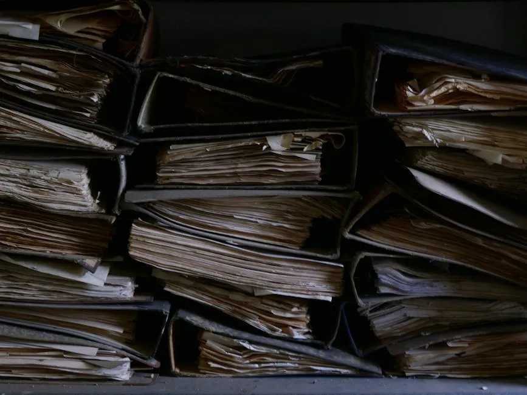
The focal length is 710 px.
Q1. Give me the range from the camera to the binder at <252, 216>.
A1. 890 millimeters

